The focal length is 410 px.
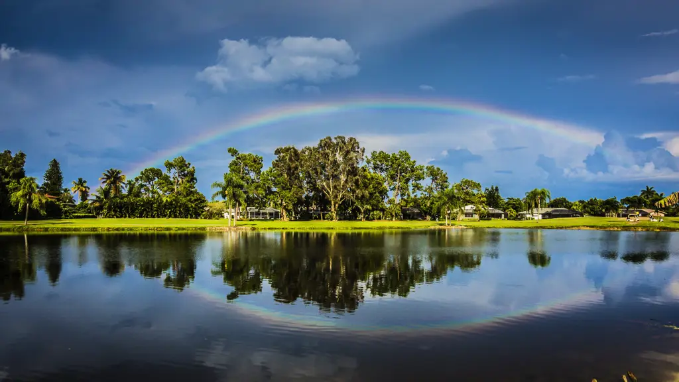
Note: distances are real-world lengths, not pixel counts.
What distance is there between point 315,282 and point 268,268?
6.44m

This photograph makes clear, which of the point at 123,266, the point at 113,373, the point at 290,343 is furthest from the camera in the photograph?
the point at 123,266

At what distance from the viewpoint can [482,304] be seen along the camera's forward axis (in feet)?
63.5

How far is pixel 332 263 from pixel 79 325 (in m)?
19.7

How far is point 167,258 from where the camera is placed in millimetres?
35719

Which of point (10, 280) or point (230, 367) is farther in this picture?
point (10, 280)

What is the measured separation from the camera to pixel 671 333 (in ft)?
48.6

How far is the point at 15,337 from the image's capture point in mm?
14086

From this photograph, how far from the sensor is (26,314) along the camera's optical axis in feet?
56.1

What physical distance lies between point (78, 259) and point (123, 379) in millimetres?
28568

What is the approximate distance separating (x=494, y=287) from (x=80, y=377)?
20179mm

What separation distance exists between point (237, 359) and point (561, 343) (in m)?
10.5

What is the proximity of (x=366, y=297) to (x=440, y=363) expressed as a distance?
8814 millimetres

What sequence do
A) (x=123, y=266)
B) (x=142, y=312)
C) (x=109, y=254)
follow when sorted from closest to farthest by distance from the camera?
1. (x=142, y=312)
2. (x=123, y=266)
3. (x=109, y=254)

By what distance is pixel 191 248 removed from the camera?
44.9 meters

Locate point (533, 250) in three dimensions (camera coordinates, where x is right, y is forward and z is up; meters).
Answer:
(21.28, 45.31, -6.51)

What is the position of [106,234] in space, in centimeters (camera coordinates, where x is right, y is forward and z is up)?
(-3629, 6431, -676)

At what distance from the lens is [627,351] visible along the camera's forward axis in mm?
12883

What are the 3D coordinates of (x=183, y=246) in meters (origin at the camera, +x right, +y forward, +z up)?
(-17.75, 46.94, -6.29)

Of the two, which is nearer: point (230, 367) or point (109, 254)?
point (230, 367)

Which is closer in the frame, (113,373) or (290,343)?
(113,373)

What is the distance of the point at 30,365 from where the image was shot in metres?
11.8

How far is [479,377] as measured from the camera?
35.9ft
